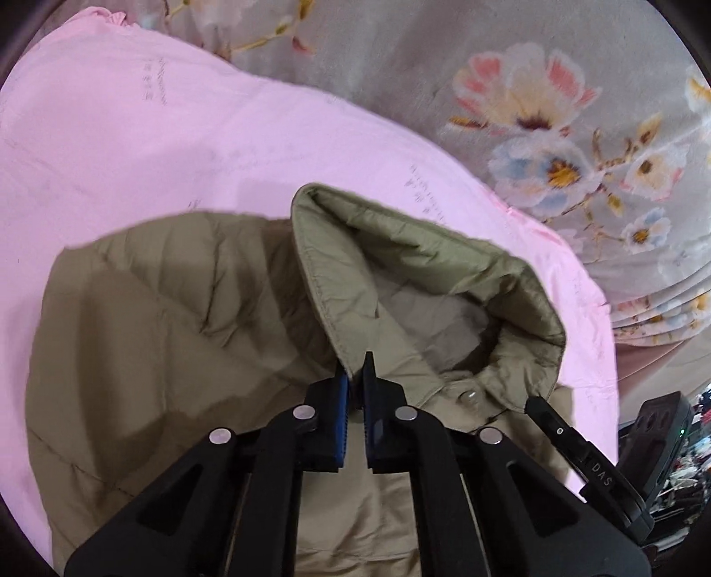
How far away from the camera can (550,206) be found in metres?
0.416

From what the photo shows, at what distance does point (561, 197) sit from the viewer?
38.7 centimetres

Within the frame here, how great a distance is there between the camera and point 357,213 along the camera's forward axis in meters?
0.146

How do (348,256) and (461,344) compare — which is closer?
(348,256)

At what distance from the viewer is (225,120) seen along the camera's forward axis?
20.6 centimetres

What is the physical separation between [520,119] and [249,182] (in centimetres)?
36.9

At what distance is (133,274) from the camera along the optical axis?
0.366 ft

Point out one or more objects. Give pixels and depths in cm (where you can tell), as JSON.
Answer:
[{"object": "stand-up collar", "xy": [426, 275], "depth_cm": 18.3}, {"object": "pink sheet", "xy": [133, 142]}, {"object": "khaki padded jacket", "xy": [169, 320], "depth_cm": 11.2}]

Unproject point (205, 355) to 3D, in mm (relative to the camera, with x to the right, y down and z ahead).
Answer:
(-72, 32, 115)

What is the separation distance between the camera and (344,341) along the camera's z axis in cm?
11.4

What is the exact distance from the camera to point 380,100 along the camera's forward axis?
0.311m

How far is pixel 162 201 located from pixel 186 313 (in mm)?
96

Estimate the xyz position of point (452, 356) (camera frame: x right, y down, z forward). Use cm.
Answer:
(7.7, 5.4, 20.2)

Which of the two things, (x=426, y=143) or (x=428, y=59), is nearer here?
(x=428, y=59)

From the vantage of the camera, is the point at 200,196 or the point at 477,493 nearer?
the point at 477,493

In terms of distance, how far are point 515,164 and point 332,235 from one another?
1.302ft

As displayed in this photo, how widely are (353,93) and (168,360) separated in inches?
14.67

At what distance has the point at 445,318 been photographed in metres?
0.212
